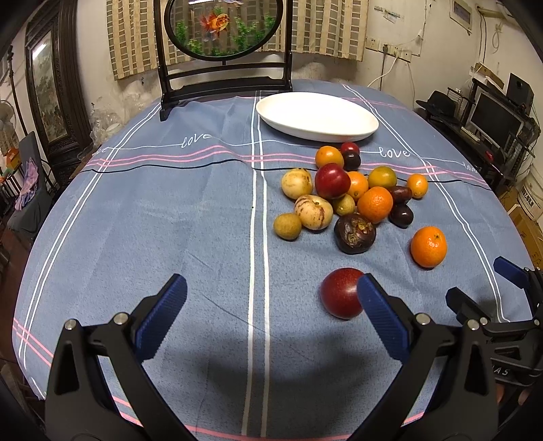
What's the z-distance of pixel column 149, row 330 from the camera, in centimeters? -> I'd say 6.3 centimeters.
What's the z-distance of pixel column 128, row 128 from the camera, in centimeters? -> Roughly 39.8 centimeters from the viewpoint.
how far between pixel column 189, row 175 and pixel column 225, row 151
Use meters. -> Somewhere around 0.065 meters.
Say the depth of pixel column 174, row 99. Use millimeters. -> That's 481 millimeters.
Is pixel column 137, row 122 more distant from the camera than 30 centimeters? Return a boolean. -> true
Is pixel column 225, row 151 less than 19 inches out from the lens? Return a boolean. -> true
